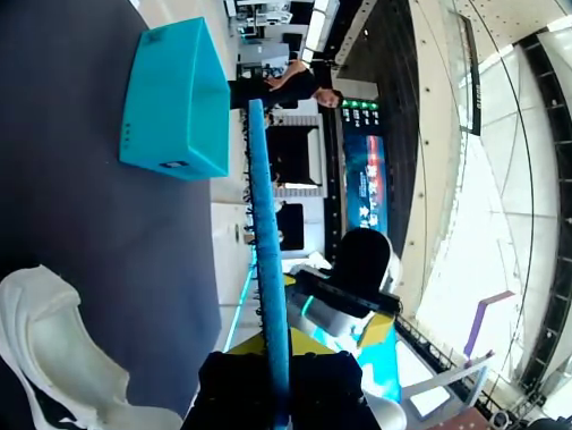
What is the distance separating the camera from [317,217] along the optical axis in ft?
24.003

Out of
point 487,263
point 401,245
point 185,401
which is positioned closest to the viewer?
point 185,401

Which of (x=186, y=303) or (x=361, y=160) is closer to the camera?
(x=186, y=303)

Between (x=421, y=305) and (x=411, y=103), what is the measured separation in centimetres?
510.7

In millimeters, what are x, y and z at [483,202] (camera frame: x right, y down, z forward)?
(4030, -370, 3690)

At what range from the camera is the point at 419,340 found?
4.318 m

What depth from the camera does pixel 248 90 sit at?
202.7cm

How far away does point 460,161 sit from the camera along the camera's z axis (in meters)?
4.287

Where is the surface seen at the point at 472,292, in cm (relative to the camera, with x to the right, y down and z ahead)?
(379.2, 144.4, 356.5)

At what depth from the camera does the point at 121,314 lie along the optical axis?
12.31 inches

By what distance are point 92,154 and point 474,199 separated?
561.4 cm

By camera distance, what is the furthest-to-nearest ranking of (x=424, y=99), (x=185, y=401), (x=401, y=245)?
(x=401, y=245)
(x=424, y=99)
(x=185, y=401)

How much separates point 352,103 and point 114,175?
7.538 meters

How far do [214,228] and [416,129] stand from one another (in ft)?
17.004

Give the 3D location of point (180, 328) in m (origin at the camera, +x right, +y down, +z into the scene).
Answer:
(-0.288, 0.302, 0.553)

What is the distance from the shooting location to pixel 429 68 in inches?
163.47

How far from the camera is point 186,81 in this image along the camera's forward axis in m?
0.335

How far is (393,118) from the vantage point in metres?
5.981

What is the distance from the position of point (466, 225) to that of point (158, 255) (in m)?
5.503

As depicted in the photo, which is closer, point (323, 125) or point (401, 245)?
point (401, 245)

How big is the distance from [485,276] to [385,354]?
12.423 feet

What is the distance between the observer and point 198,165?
483 mm

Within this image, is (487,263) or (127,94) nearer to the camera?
(127,94)
